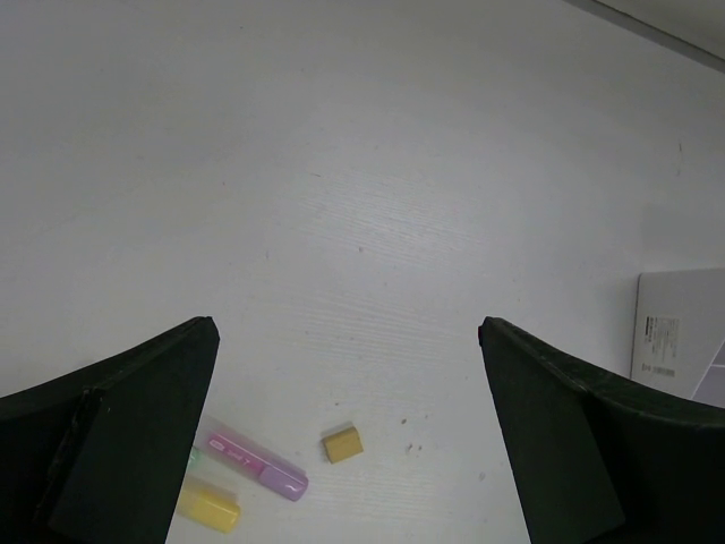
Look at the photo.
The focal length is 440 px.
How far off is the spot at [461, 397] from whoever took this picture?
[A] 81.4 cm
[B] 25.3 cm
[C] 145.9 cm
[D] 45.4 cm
[D]

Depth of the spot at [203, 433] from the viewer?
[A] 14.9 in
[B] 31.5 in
[A]

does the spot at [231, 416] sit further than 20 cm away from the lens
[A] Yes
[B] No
[A]

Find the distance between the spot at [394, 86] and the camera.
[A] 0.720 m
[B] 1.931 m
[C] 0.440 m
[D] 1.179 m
[C]

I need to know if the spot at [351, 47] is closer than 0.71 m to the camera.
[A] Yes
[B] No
[A]

